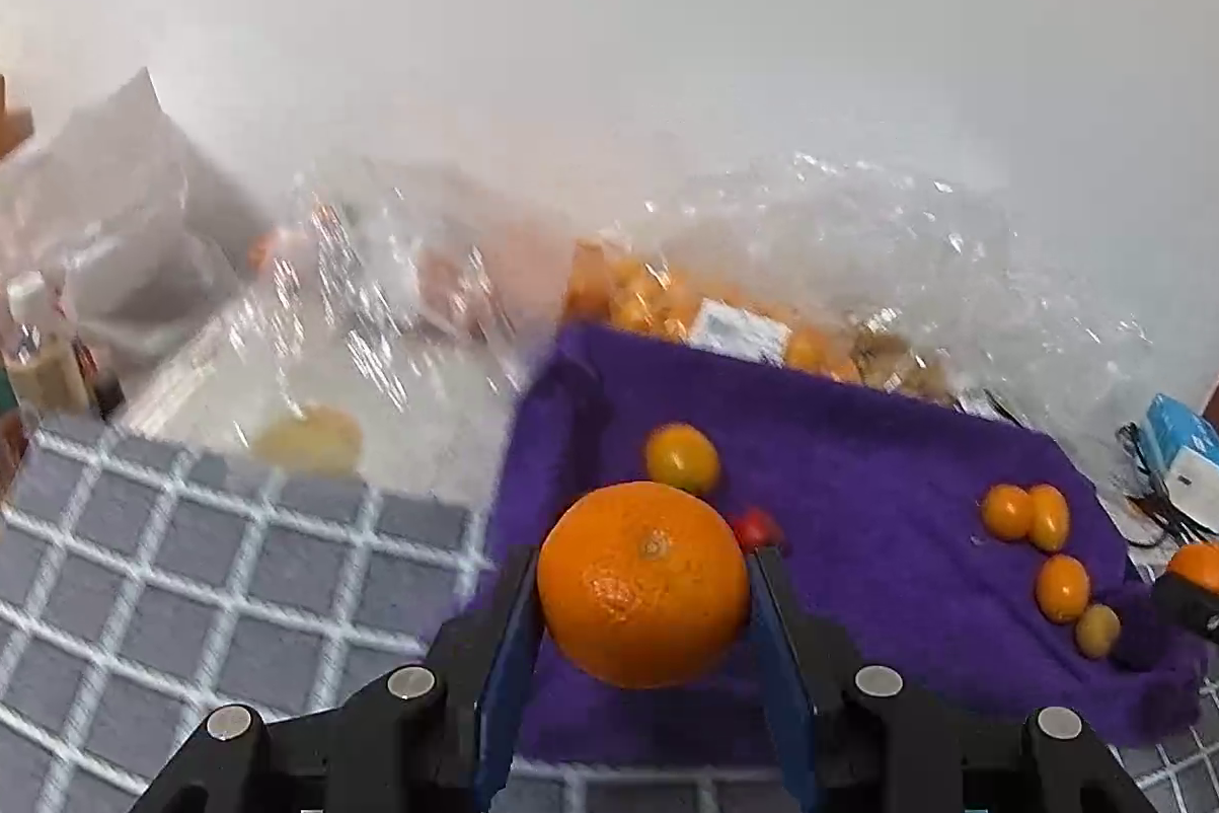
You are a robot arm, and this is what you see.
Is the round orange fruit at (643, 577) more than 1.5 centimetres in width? Yes.
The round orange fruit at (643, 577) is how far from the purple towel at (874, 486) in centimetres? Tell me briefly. The distance is about 25.8 centimetres.
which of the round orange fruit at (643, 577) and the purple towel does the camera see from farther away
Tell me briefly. The purple towel is further away.
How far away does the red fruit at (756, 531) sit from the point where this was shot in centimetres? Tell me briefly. It's about 24.8 centimetres away.
